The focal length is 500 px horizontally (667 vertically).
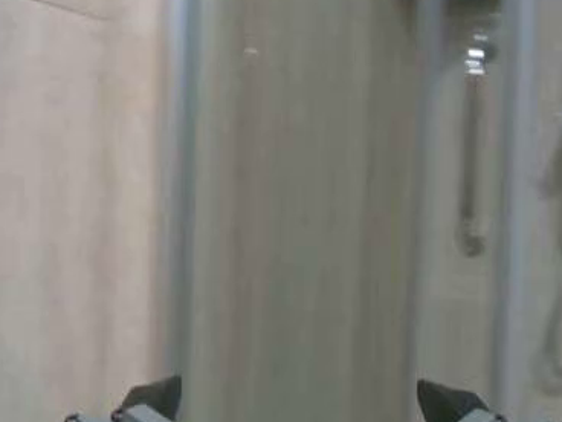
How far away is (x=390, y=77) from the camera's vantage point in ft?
1.614

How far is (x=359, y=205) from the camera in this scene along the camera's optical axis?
20.09 inches

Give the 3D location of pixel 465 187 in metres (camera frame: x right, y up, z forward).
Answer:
(0.168, 0.016, 0.454)

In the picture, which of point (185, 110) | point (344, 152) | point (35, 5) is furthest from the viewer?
point (185, 110)

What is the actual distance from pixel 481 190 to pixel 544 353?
748mm

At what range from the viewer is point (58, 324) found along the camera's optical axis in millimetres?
596

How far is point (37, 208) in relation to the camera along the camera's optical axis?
0.572 metres

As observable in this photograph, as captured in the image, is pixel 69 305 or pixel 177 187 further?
pixel 177 187

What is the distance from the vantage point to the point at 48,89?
578mm

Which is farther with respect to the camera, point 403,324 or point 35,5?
point 35,5

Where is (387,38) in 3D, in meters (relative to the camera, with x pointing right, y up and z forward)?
(0.104, 0.126, 0.490)

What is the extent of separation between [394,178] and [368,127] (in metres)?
0.047

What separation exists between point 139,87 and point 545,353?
91.6 centimetres

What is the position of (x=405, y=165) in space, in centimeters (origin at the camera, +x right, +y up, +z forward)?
(12.2, 3.3, 48.5)

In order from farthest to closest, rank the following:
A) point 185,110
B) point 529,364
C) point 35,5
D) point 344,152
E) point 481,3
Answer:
point 529,364 → point 185,110 → point 35,5 → point 344,152 → point 481,3

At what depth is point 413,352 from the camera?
0.478 metres

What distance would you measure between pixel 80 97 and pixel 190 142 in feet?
0.484

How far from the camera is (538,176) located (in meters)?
0.976

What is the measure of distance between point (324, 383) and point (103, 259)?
1.022 feet

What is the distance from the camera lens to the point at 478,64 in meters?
0.449

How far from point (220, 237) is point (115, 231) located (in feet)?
0.456

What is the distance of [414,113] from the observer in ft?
1.571

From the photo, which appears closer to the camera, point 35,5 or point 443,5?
point 443,5
